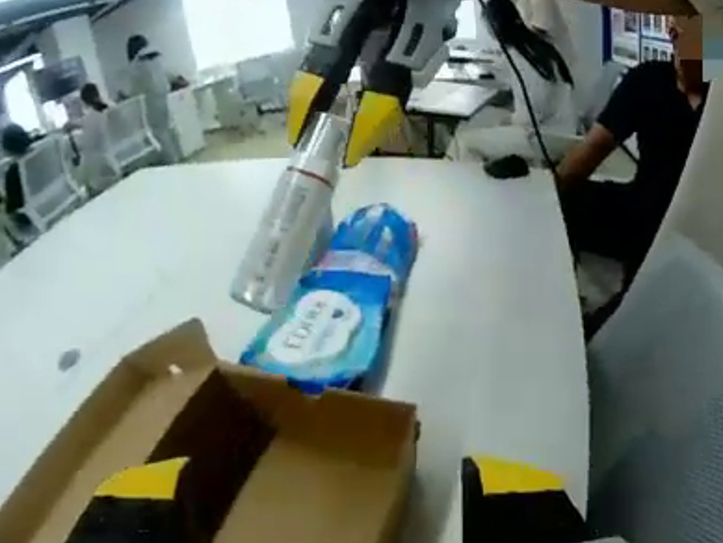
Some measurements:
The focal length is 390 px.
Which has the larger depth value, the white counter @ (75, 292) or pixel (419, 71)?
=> The white counter @ (75, 292).
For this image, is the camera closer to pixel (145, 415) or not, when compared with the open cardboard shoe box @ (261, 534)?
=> No.
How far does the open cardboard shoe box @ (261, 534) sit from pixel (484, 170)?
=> 28.7 inches.
